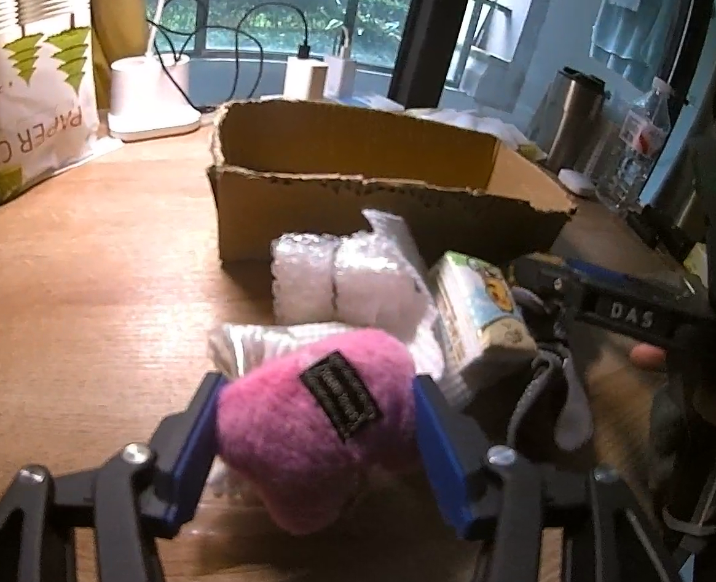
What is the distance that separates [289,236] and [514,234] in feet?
0.532

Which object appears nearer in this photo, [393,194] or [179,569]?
[179,569]

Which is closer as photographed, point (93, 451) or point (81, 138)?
point (93, 451)

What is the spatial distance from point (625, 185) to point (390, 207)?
469 millimetres

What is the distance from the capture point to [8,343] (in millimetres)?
135

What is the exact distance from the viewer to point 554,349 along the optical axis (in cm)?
19.3

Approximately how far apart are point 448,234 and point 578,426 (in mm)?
141

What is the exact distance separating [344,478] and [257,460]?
26 millimetres

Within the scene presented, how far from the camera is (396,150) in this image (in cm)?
31.7

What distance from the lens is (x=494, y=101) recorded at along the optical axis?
203.7 cm

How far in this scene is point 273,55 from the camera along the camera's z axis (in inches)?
59.11

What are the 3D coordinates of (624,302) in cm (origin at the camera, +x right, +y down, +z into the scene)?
(12.2, 0.6, 14.0)

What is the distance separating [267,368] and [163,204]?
0.205 metres

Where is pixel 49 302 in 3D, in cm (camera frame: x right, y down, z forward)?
(-17.5, 0.7, 16.3)

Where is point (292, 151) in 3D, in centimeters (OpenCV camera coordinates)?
(-5.3, -11.6, 29.5)

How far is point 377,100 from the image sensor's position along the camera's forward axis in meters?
0.473

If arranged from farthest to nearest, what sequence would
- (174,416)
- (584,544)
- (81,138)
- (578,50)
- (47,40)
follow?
(578,50) → (81,138) → (47,40) → (174,416) → (584,544)

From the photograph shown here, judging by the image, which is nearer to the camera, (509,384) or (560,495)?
(560,495)

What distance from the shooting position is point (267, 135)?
281mm

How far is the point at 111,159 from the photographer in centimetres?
27.9

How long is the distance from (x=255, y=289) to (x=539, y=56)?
2.463 meters

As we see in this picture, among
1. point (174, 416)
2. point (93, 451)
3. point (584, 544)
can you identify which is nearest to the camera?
point (584, 544)

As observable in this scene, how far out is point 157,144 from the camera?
1.032ft
